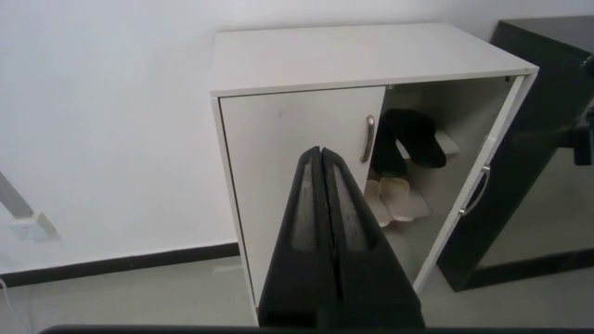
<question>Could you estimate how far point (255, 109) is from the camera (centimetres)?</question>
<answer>approximately 47.4 centimetres</answer>
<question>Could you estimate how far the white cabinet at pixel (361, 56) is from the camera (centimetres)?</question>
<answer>approximately 55.7 centimetres</answer>
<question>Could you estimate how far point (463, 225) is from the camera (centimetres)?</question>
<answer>approximately 100.8 centimetres</answer>
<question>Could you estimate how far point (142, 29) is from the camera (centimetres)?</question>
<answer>approximately 62.6 centimetres</answer>
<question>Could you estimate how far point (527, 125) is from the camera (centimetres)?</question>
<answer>approximately 74.4 centimetres</answer>
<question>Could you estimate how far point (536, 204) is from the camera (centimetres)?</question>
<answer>approximately 82.3 centimetres</answer>
